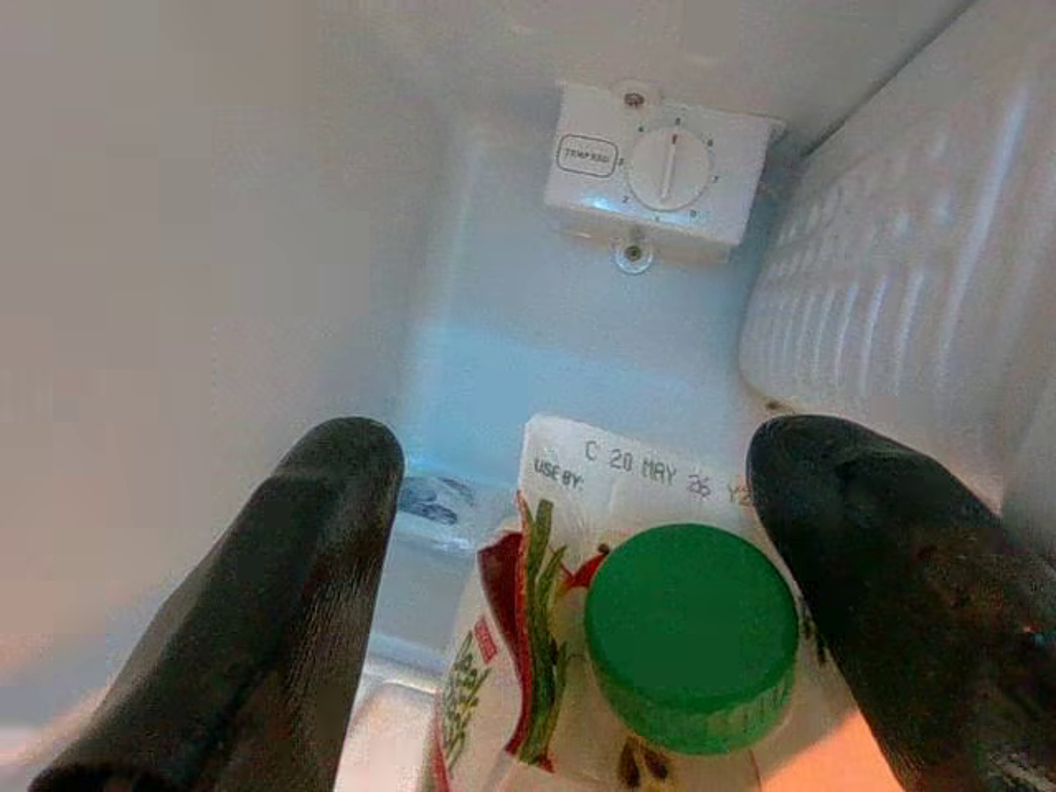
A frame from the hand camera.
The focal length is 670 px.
[request] Any idea how wide the white thermostat dial box is? Use cm. Roughly is fine. Just the number.
[reply] 5
[request] Which is nearest the camera out of the white thermostat dial box and the green cap?
[reply] green cap
[request] I need the length of the white thermostat dial box. Use cm. Roughly is fine. Just the number.
[reply] 8
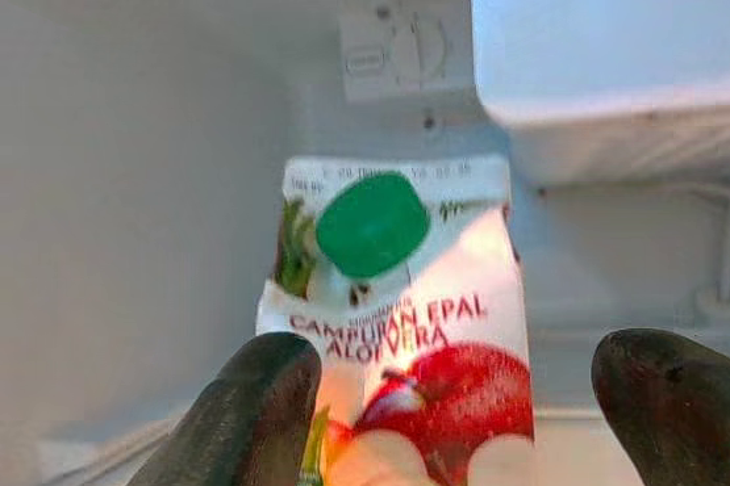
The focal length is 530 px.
[request] Any idea how wide the round green screw cap is? Use cm. Roughly is fine. Just the number.
[reply] 3
